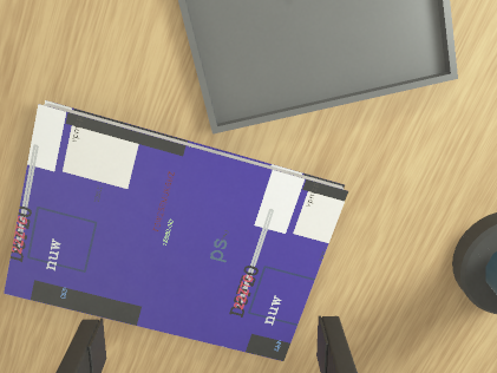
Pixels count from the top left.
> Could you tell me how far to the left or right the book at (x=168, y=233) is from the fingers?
Left 4.7 centimetres
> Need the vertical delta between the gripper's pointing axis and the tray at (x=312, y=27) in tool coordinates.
Up 9.2 centimetres
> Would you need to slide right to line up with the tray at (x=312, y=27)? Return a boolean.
True
